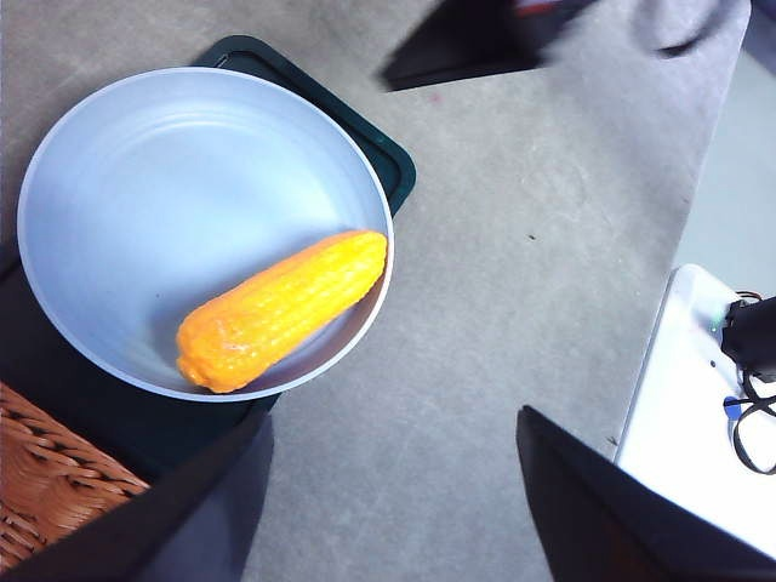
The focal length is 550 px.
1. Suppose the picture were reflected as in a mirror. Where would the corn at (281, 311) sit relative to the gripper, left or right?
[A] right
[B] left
A
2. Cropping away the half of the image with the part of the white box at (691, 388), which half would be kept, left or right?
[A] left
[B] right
A
